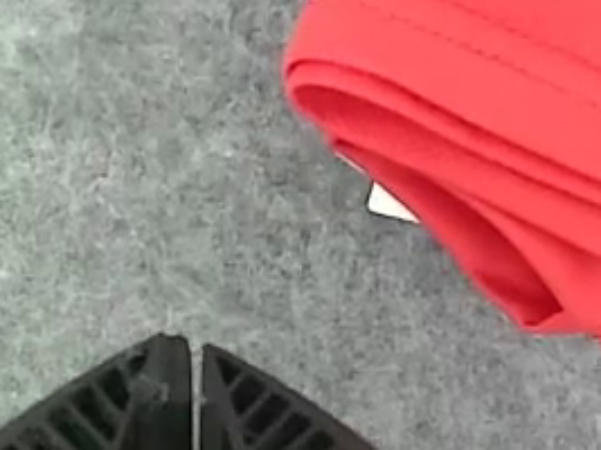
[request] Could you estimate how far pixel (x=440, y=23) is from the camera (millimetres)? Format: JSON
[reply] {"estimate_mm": 154}
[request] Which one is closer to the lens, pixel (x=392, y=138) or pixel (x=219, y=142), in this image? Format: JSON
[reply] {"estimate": "pixel (x=392, y=138)"}
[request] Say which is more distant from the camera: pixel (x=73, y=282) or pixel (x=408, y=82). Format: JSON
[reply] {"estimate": "pixel (x=73, y=282)"}
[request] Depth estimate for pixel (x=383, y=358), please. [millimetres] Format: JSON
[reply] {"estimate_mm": 234}
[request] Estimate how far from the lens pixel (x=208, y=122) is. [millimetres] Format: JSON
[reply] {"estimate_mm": 225}
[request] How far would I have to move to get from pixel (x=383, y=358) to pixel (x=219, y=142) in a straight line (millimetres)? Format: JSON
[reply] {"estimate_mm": 62}
